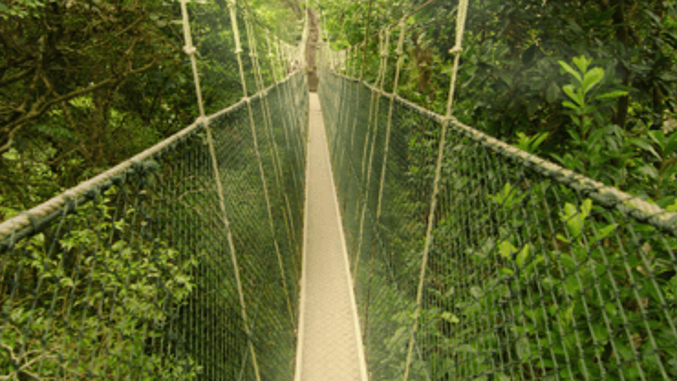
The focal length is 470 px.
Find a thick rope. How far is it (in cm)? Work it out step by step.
Location: (257, 154)
Endpoints: (227, 0), (293, 326)
Size in pixels = √((293 − 227)² + (326 − 0)²) = 333 px
Physical size ≈ 193.5 cm
Distance from the camera = focal length × physical size / size in pixels = 470 × 193.5 / 333 = 273.1 cm
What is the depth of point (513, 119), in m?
2.501
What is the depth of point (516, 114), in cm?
247.0
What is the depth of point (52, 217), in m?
1.813
